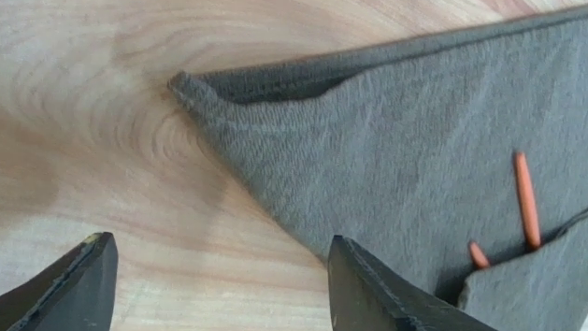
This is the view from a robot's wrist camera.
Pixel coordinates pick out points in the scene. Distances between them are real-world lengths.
> Judging from the image, how far is the spot at (238,112) from the spot at (247,21)?
2.8 centimetres or so.
> Judging from the image, how far is the spot at (21,134) from the spot at (100,73)?
2.6 centimetres or so.
> Judging from the image, how far is the spot at (332,86) from the spot at (21,148)?
11.7 centimetres or so.
> How far does the spot at (21,134) lie from the point of view of this shot?
Maybe 14.5 centimetres.
> distance camera the spot at (120,177)
Approximately 17.0 centimetres.
> What's farther from the viewpoint: the spot at (21,148) or the spot at (247,21)?
The spot at (247,21) is further.
